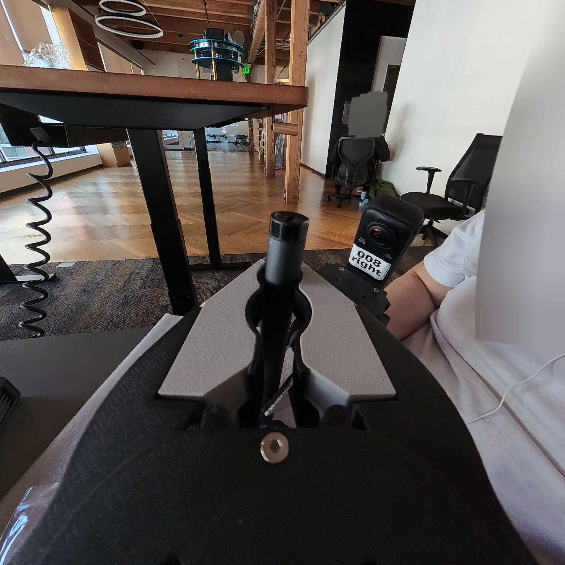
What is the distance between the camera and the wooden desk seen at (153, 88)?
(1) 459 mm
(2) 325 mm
1
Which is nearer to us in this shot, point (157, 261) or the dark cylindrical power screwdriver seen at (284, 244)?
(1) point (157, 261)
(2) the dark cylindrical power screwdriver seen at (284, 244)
2
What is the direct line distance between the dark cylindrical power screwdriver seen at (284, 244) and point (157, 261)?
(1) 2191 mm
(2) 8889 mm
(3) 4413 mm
1
